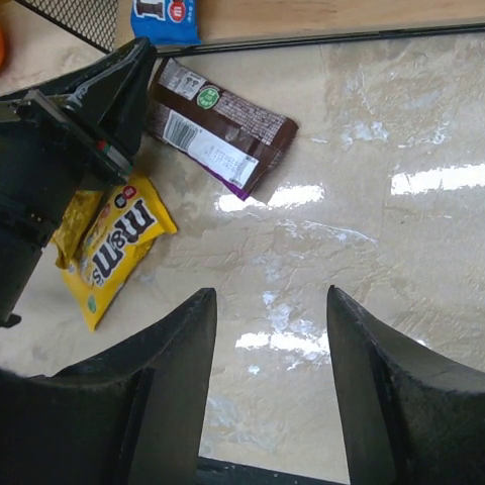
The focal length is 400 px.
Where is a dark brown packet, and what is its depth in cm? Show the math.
Position in the image: (262, 133)
Edges: (196, 160), (231, 93)
Span in pixels = √((231 − 196)² + (160 − 93)²) = 76 px
Real span ≈ 5.3 cm
Depth = focal length × real span ÷ span in pixels = 400 × 5.3 ÷ 76 = 27.9 cm
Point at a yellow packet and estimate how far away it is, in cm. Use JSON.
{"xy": [134, 216], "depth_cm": 31.0}
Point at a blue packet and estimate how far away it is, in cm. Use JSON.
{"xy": [163, 20], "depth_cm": 27.8}
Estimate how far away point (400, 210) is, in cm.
24.1
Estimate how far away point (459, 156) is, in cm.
22.6
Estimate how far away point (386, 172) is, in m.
0.244
